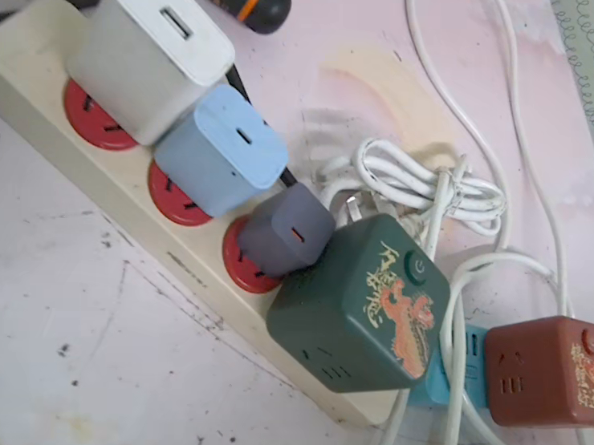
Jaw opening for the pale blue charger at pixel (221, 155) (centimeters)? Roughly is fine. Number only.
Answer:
4
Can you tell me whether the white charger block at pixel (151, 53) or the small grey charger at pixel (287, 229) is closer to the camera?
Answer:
white charger block
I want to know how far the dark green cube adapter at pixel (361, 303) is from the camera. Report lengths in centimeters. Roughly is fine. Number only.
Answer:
22
